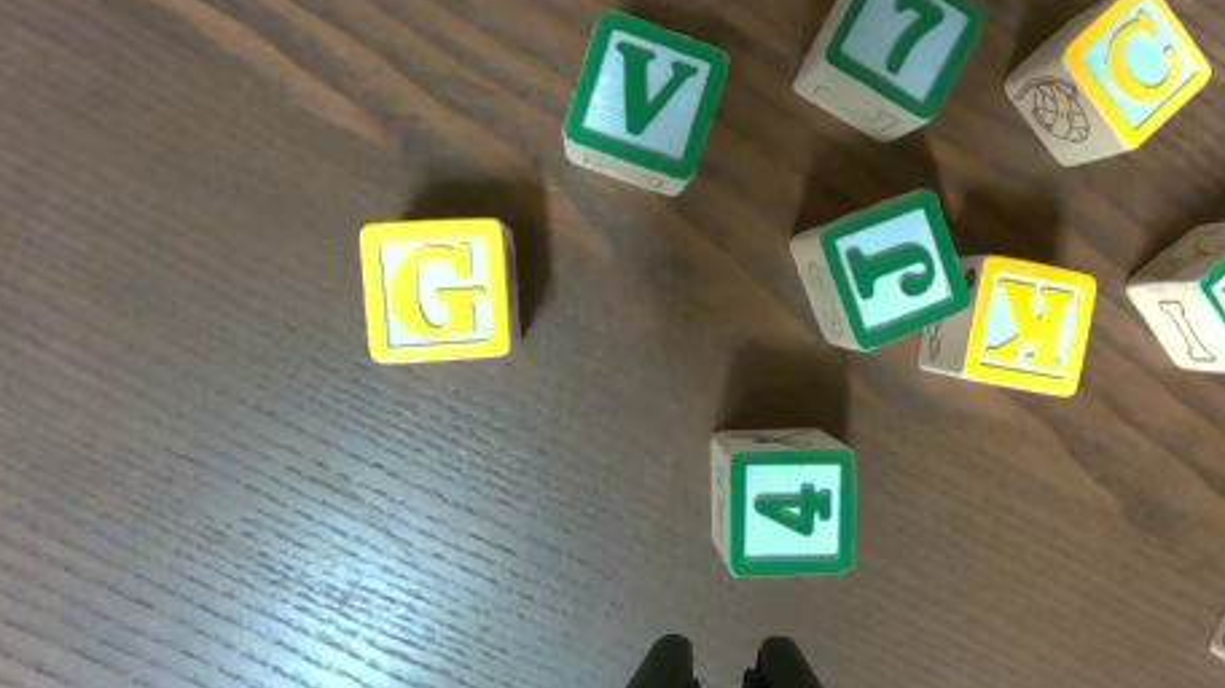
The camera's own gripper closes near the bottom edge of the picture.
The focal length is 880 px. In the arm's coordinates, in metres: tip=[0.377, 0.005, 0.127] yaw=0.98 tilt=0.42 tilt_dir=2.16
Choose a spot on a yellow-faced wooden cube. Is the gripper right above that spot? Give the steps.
Yellow-faced wooden cube: at (436, 264)
Going straight down, the gripper lands at: (623, 471)
Error right in the image ≈ -0.043 m
Error up in the image ≈ 0.051 m
Image right, in the arm's axes = (cos(yaw), sin(yaw)) = (cos(0.98), sin(0.98)) = (0.557, 0.830)
Image up, in the arm's axes = (-sin(yaw), cos(yaw)) = (-0.830, 0.557)
Move = error right × image right + error up × image up = -0.043 × (0.557, 0.830) + 0.051 × (-0.830, 0.557) = (-0.066, -0.007) m
Target = tip + move = (0.377, 0.005) + (-0.066, -0.007) = (0.311, -0.002) m
Length of the move = √((-0.066)² + (-0.007)²) = 0.066 m
Lined up (within 0.02 m)? 0.066 ≥ 0.02, so no
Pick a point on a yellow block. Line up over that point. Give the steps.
Yellow block: at (1027, 339)
Going straight down, the gripper lands at: (623, 471)
Error right in the image ≈ 0.095 m
Error up in the image ≈ 0.036 m
Image right, in the arm's axes = (cos(yaw), sin(yaw)) = (cos(0.98), sin(0.98)) = (0.557, 0.830)
Image up, in the arm's axes = (-sin(yaw), cos(yaw)) = (-0.830, 0.557)
Move = error right × image right + error up × image up = 0.095 × (0.557, 0.830) + 0.036 × (-0.830, 0.557) = (0.023, 0.099) m
Target = tip + move = (0.377, 0.005) + (0.023, 0.099) = (0.400, 0.104) m
Length of the move = √(0.023² + 0.099²) = 0.102 m
Lined up before the move (within 0.02 m)? 0.102 ≥ 0.02, so no
